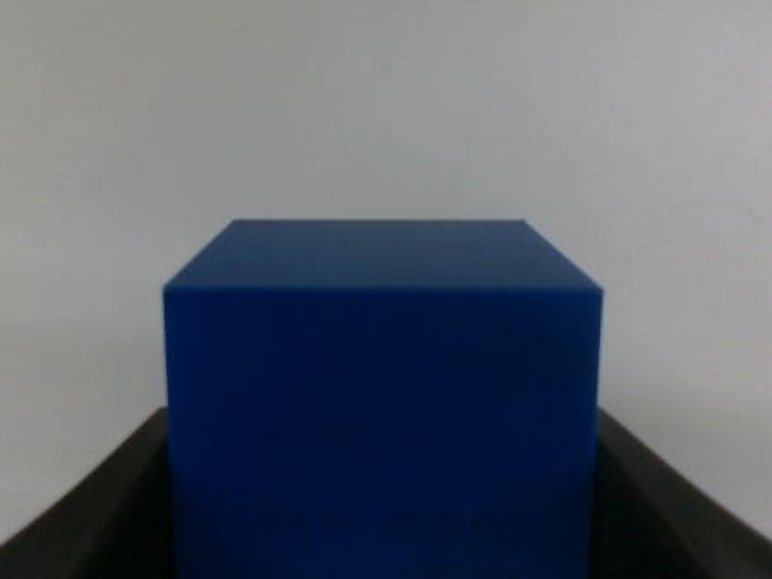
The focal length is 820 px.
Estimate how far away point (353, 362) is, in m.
0.10
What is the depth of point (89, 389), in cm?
31.1
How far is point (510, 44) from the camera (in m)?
0.29
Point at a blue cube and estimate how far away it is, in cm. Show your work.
Location: (382, 342)
Endpoints: (169, 399), (595, 399)
Size in pixels = 595 - 169 = 426 px
True size ≈ 5.4 cm
Distance from the camera = focal length × true size / size in pixels = 820 × 5.4 / 426 = 10.4 cm
